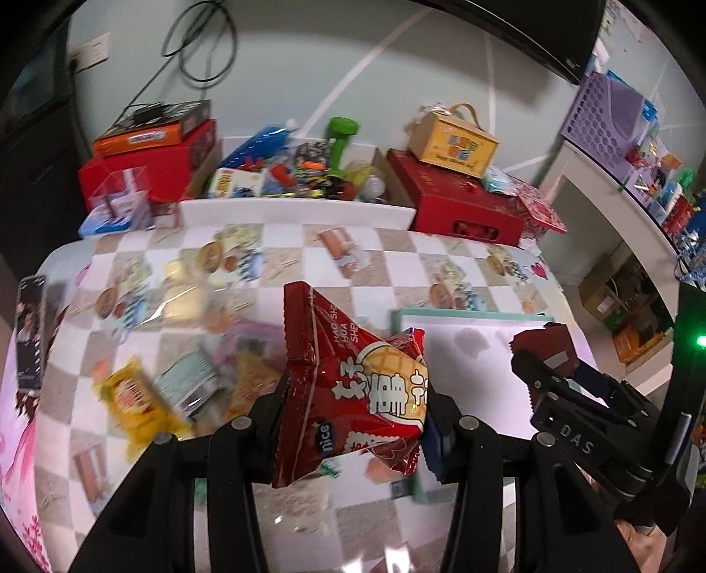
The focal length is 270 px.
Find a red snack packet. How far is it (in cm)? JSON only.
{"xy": [356, 392], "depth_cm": 8.4}
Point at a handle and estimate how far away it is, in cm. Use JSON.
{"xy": [454, 108], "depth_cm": 51.5}
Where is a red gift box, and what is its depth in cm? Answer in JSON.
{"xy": [170, 165], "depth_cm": 38.8}
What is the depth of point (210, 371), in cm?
23.2
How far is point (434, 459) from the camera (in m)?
0.072
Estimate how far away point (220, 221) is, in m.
0.388
